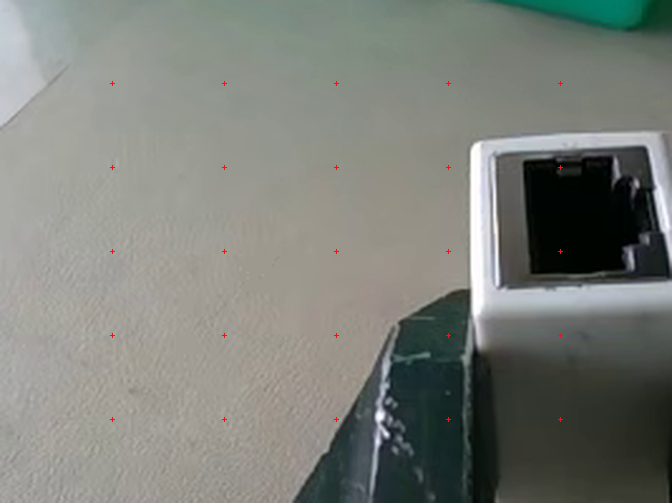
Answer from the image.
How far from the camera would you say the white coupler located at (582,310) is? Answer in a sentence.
In this image, the depth of the white coupler located at (582,310) is roughly 7.6 centimetres.

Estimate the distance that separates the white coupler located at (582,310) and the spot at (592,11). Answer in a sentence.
A straight line from the white coupler located at (582,310) to the spot at (592,11) would be 9.4 centimetres long.

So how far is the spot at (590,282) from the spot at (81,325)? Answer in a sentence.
The distance of the spot at (590,282) from the spot at (81,325) is about 7.3 centimetres.

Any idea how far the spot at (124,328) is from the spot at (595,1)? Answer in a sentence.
The vector from the spot at (124,328) to the spot at (595,1) has a length of 8.7 centimetres.

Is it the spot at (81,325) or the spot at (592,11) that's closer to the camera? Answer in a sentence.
Measured from the camera, the closer of the spot at (81,325) and the spot at (592,11) is the spot at (81,325).

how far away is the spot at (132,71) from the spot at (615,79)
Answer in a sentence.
The distance separating the spot at (615,79) and the spot at (132,71) is roughly 7.8 centimetres.

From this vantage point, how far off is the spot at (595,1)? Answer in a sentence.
From where the picture was taken, the spot at (595,1) is about 15.4 centimetres away.

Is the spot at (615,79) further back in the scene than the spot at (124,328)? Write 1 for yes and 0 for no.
1

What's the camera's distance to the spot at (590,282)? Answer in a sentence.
The spot at (590,282) has a depth from the camera of 7.7 centimetres.

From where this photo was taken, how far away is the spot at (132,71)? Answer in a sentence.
From where the picture was taken, the spot at (132,71) is about 16.8 centimetres away.

